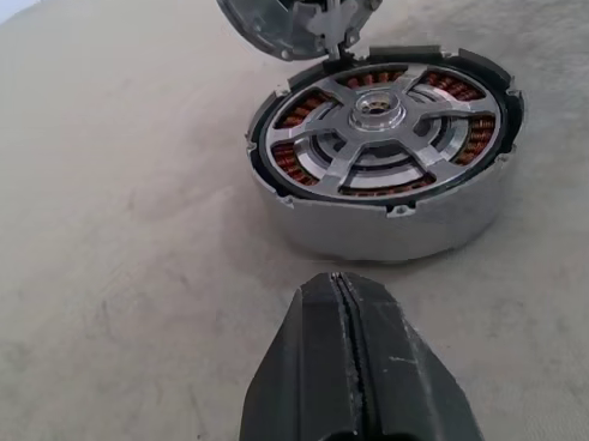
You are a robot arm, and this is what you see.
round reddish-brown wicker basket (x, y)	not in view
distance between the surface at (x=162, y=363) and the copper windings seen at (x=289, y=162)	7 cm
nearest pick (the surface at (x=482, y=265), the surface at (x=266, y=119))	the surface at (x=482, y=265)
the surface at (x=32, y=394) z distance from camera	14 cm
estimated depth of the silver hub	16 cm
